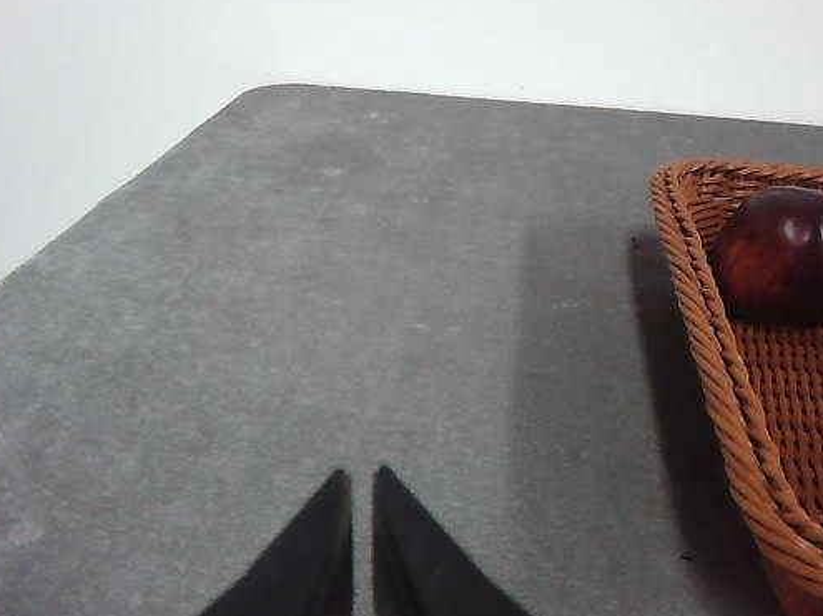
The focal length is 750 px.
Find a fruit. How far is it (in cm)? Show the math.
Location: (788, 246)
Endpoints: (787, 186), (787, 321)
Apparent span = 321 − 186 = 135 px
Real span ≈ 6.2 cm
Depth = focal length × real span ÷ apparent span = 750 × 6.2 ÷ 135 = 34.4 cm
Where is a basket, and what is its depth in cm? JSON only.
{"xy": [792, 391], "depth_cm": 32.3}
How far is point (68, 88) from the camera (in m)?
0.781
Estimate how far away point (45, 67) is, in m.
0.774
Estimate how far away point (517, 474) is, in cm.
29.2
